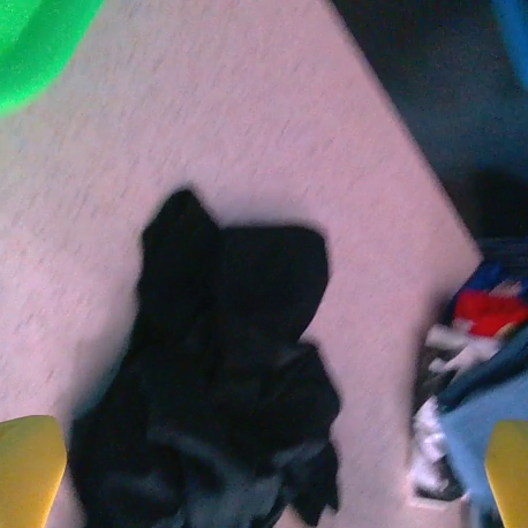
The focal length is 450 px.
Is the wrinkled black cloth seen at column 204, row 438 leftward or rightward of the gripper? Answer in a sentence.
From the hand's current position, the wrinkled black cloth seen at column 204, row 438 is to the left.

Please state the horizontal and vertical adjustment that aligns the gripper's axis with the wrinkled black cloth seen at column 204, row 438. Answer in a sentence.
The in-plane displacement from the gripper axis to the wrinkled black cloth seen at column 204, row 438 amounts to 0.039 metres to the left and 0.127 metres down.

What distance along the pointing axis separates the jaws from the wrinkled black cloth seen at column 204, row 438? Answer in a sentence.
The gripper's remaining advance to be level with the wrinkled black cloth seen at column 204, row 438 is 0.118 metres.

